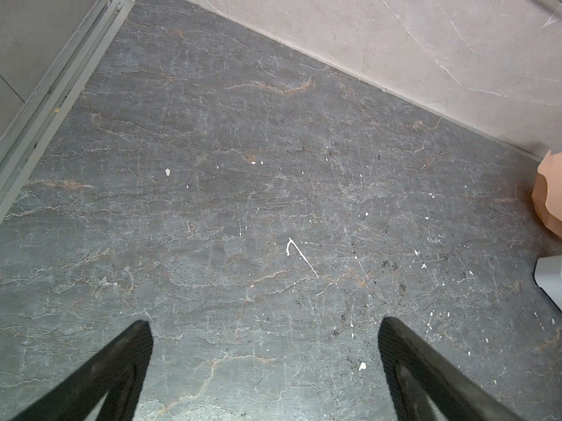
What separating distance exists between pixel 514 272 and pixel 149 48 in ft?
2.610

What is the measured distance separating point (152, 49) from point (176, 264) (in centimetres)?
33.4

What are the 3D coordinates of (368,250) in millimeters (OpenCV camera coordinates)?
(145, 61, 408)

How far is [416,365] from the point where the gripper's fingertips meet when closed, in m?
0.051

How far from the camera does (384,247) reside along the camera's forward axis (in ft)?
1.381

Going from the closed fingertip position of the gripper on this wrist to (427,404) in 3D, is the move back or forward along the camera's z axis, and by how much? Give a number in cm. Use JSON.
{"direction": "back", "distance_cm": 2.1}

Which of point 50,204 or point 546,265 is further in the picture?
point 546,265

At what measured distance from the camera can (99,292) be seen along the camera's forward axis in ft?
0.871

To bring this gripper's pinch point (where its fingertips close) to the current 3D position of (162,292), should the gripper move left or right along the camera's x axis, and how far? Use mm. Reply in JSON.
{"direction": "left", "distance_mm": 141}

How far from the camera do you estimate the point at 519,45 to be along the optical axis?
1.507 feet

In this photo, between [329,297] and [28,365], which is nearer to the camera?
[28,365]

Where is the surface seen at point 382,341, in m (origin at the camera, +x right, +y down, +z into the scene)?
(0.038, 0.046, 0.094)

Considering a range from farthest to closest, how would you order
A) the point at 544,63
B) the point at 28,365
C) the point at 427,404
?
1. the point at 544,63
2. the point at 28,365
3. the point at 427,404

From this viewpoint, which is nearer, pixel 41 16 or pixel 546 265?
pixel 41 16

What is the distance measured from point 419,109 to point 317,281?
1.519 feet

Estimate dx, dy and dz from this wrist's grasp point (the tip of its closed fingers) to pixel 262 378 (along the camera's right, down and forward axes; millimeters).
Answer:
(-18, 149, 206)

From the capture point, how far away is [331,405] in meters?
0.323

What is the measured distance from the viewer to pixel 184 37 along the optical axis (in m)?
0.399

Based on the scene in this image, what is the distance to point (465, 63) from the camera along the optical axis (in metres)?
0.500

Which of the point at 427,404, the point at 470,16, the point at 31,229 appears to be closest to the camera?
the point at 427,404

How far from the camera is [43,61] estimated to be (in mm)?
336

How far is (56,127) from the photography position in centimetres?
29.3

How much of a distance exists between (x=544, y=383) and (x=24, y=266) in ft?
2.649

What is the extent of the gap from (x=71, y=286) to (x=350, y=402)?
0.374 metres

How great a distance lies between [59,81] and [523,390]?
0.888m

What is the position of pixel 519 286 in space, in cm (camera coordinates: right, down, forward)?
(47.2, 14.1, 50.9)

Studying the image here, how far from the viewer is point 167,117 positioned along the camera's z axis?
34.9cm
